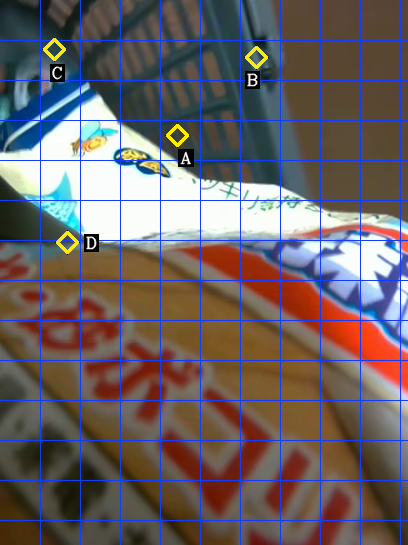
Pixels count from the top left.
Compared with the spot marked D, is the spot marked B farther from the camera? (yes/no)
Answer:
yes
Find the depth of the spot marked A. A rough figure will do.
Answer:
about 31 cm
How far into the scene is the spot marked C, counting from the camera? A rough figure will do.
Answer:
about 35 cm
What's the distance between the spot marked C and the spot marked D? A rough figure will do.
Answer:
about 37 cm
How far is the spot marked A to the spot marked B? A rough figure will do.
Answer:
about 11 cm
